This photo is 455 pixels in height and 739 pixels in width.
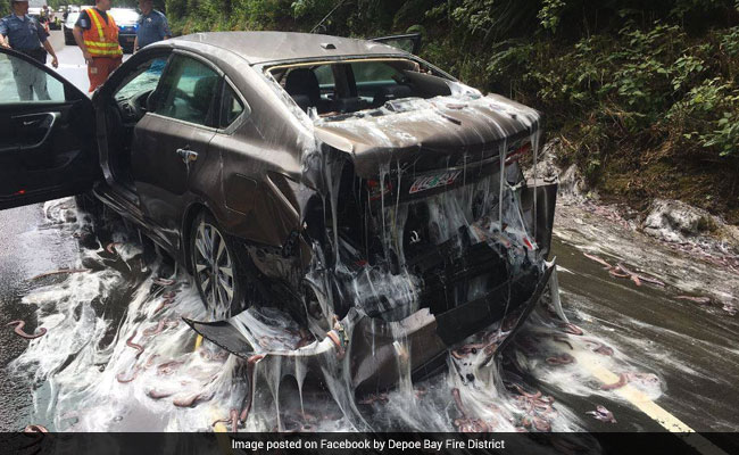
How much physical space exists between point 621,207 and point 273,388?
447 centimetres

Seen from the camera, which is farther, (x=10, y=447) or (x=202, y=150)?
(x=202, y=150)

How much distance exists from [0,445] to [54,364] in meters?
0.69

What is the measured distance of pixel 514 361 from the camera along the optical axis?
11.0 ft

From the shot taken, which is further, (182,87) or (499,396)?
(182,87)

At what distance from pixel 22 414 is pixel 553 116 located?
6.31 m

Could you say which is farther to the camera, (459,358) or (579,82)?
(579,82)

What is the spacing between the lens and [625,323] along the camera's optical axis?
12.8ft

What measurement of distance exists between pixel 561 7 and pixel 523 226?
4.66 meters

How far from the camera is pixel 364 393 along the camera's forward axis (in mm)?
2965

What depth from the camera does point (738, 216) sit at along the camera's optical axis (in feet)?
17.1

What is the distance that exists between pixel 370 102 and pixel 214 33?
48.5 inches

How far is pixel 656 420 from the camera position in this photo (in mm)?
2922

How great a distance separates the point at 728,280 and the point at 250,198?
153 inches

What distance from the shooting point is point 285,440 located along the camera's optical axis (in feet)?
8.99

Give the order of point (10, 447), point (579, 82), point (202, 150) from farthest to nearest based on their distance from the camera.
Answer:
point (579, 82), point (202, 150), point (10, 447)

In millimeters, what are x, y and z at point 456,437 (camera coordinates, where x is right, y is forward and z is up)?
(423, 2760, -1020)

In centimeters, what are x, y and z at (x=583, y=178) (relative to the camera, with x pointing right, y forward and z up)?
(240, 636, 55)

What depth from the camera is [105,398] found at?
305 centimetres

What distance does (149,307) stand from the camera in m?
4.02

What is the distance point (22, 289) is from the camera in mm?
4281

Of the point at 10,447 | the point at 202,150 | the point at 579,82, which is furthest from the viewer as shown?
the point at 579,82

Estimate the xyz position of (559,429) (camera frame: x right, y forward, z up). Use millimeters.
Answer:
(951, 2836, -1008)
